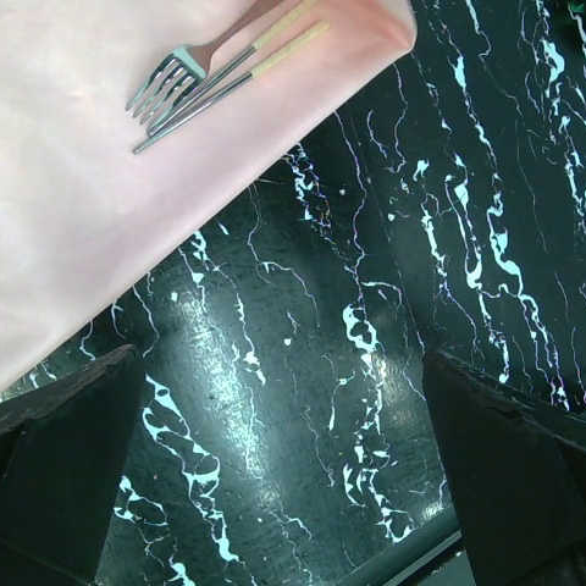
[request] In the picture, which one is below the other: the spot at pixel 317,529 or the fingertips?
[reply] The spot at pixel 317,529
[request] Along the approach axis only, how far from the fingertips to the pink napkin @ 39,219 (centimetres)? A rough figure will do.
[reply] Around 14 cm
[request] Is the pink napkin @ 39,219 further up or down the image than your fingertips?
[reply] Up
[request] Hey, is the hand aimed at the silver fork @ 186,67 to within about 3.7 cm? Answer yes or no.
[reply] No
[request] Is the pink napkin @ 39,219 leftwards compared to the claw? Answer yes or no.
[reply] Yes
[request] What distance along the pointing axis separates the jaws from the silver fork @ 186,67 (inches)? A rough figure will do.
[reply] Around 10 in
